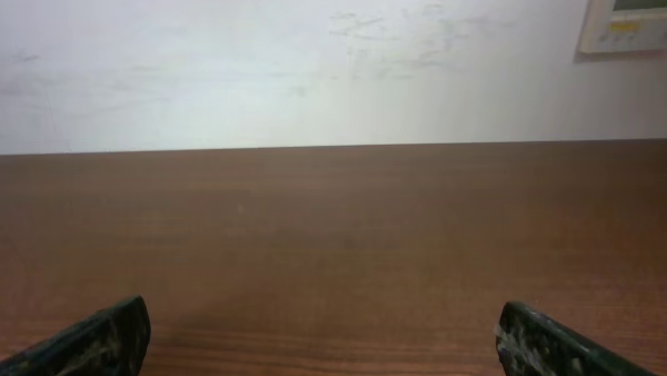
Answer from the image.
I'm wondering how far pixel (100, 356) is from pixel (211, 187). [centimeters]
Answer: In the real scene, pixel (211, 187) and pixel (100, 356) are separated by 46.8 cm, point to point.
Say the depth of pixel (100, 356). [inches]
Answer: Seen from the camera, pixel (100, 356) lies at a depth of 2.9 in.
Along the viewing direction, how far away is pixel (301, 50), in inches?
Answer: Pixel (301, 50) has a depth from the camera of 22.0 in.
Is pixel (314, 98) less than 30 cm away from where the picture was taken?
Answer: no
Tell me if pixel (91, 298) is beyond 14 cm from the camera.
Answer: yes
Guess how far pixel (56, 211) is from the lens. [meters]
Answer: The estimated depth of pixel (56, 211) from the camera is 0.483 m.
